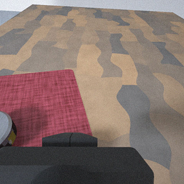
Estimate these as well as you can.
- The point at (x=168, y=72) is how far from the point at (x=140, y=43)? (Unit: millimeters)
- Best guess: 208 mm.
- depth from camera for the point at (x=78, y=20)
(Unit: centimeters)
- I'd estimate 76 cm.
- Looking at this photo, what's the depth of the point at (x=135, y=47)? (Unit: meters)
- Somewhere near 0.55 m.
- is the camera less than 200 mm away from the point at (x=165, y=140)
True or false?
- False.
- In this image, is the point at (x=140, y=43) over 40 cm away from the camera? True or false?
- True.
